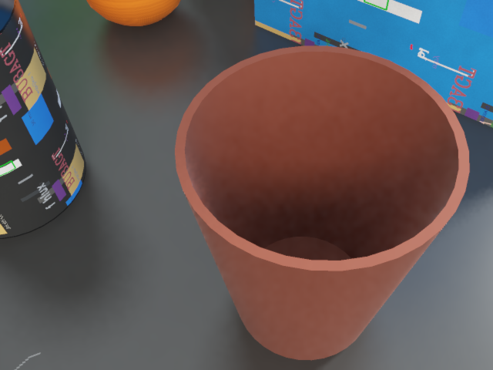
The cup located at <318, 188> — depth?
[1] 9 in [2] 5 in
1
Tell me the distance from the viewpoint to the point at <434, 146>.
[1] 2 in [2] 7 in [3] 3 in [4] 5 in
2
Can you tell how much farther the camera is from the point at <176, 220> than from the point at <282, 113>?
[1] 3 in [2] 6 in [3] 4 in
1
